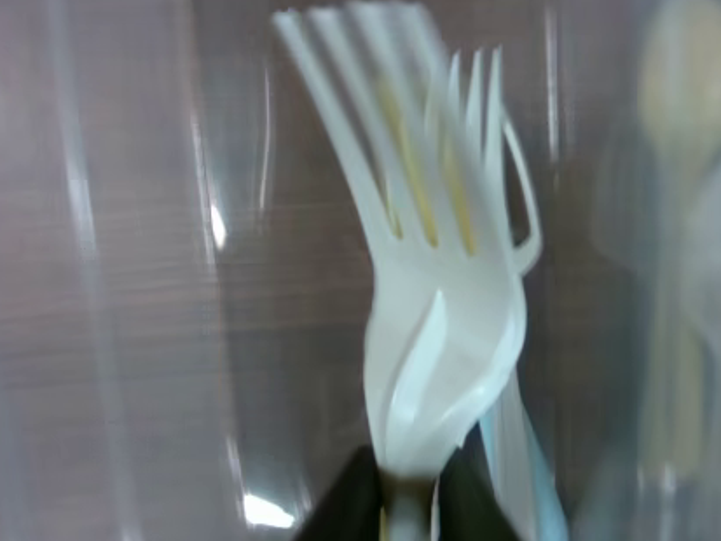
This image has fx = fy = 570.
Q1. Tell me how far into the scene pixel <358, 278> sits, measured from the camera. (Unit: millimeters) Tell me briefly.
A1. Relative to the camera, pixel <358, 278> sits at a depth of 194 millimeters.

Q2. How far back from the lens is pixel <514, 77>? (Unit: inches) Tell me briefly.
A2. From the lens, pixel <514, 77> is about 7.2 inches away.

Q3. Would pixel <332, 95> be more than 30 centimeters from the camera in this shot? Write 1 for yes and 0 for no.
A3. 0

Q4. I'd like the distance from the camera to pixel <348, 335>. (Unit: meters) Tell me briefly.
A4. Pixel <348, 335> appears at a camera distance of 0.197 meters.

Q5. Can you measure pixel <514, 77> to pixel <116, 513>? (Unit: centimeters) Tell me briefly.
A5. The Euclidean distance from pixel <514, 77> to pixel <116, 513> measures 20.6 centimeters.

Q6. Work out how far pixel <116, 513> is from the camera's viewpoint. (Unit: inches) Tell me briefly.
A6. Looking through the camera, pixel <116, 513> is about 8.3 inches away.

